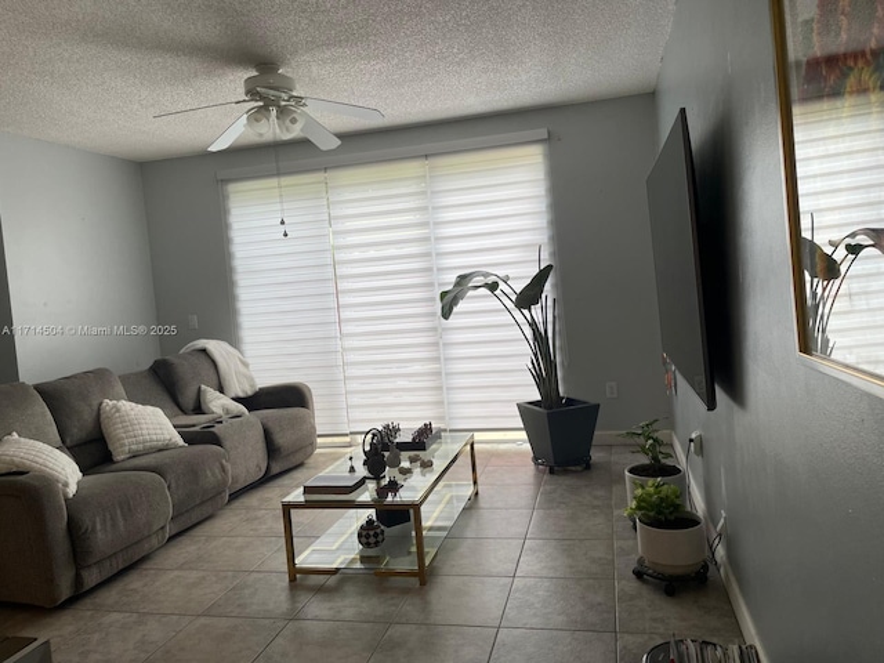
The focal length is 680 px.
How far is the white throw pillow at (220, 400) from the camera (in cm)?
479.3
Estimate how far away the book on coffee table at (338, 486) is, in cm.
312.1
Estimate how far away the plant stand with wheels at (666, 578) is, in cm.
259.2
